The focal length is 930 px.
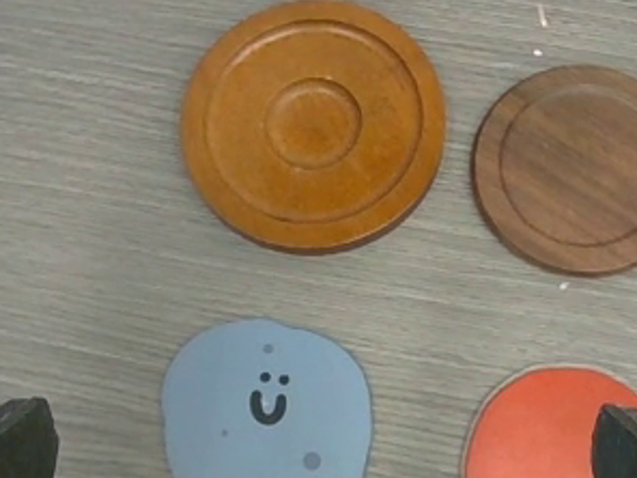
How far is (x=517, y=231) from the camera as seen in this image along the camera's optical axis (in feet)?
1.208

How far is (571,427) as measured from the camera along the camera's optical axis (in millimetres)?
350

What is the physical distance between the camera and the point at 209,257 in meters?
0.383

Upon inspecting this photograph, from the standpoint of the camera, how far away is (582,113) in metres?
0.382

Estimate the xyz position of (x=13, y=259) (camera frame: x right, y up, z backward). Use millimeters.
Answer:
(-127, -9, -389)

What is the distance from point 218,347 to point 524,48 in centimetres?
18.0

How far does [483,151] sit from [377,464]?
5.22 inches

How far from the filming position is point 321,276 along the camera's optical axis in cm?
37.7

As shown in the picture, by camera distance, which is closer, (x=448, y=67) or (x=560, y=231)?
(x=560, y=231)

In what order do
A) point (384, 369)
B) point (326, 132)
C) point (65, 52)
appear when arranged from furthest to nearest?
point (65, 52) → point (326, 132) → point (384, 369)

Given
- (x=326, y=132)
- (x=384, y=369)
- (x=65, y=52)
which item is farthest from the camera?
(x=65, y=52)

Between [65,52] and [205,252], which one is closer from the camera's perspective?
[205,252]

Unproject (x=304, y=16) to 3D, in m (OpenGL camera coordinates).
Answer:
(-0.006, 0.093, -0.399)

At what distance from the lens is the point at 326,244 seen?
0.371 meters

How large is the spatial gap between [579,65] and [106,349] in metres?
0.226

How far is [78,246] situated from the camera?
0.389m

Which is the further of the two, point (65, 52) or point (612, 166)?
point (65, 52)

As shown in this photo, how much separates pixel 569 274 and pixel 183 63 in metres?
0.186

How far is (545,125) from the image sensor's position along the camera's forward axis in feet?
1.253

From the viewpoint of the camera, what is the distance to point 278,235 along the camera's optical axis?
373 millimetres

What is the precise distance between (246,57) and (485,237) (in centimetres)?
12.5

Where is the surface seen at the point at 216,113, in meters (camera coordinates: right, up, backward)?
(-0.042, 0.051, -0.391)

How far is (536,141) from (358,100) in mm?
75
